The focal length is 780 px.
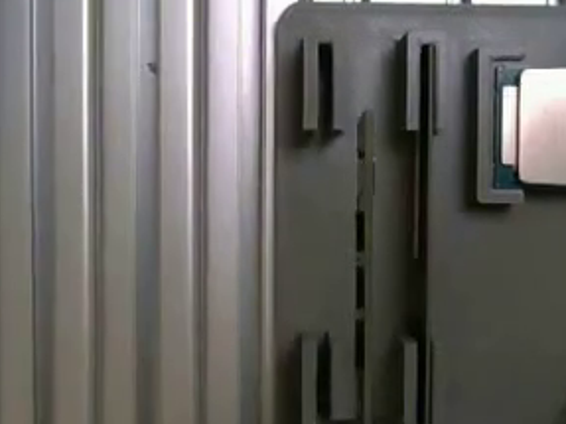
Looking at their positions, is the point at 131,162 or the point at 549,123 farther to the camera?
the point at 131,162

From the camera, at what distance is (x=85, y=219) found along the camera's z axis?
29.9 centimetres

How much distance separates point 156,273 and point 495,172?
13.3 centimetres

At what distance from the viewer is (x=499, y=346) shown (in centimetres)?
29.5

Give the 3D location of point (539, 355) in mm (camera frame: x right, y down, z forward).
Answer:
(99, 55, 295)

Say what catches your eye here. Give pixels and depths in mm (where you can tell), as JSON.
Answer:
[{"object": "fixture plate", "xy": [535, 310], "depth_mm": 295}, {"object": "ram", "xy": [361, 255]}]

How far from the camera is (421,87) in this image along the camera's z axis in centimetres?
27.6

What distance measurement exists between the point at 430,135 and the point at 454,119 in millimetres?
27

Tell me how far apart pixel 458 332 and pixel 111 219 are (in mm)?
140

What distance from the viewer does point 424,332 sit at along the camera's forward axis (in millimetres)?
278

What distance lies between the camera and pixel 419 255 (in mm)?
291

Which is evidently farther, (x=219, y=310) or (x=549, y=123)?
(x=219, y=310)

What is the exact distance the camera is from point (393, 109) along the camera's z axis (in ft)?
0.958

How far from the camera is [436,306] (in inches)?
11.58

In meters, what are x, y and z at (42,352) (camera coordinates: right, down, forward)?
(-0.093, 0.054, 0.301)

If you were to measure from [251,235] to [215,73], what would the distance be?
0.064 metres

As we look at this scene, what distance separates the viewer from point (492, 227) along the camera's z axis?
29.4 centimetres
